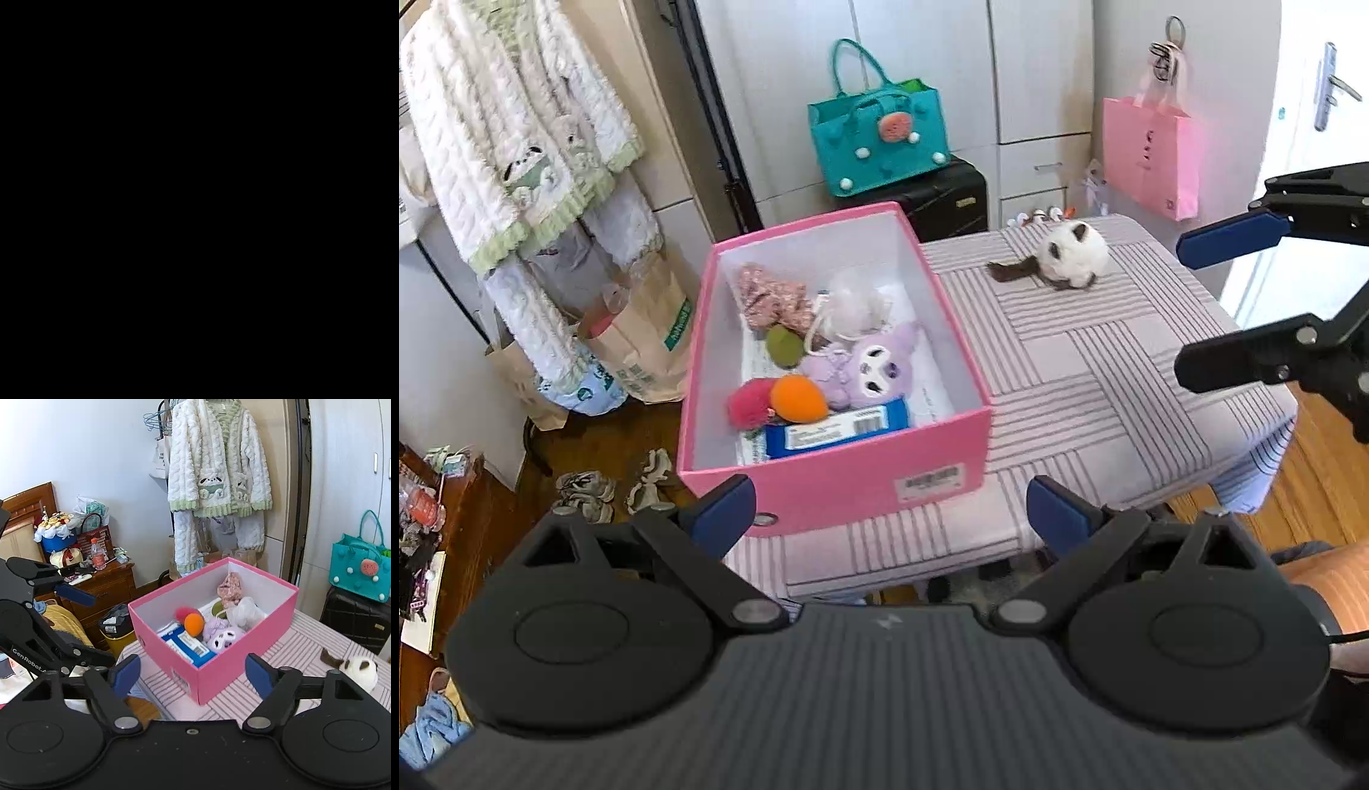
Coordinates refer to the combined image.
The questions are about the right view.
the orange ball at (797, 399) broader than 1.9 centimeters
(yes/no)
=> yes
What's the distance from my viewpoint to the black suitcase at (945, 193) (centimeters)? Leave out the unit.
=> 99.7
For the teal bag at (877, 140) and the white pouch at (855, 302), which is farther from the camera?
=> teal bag
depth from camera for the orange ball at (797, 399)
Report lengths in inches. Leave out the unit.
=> 14.7
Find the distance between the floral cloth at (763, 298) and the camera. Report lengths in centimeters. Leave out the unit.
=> 45.3
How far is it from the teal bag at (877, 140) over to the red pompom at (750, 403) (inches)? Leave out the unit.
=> 29.6
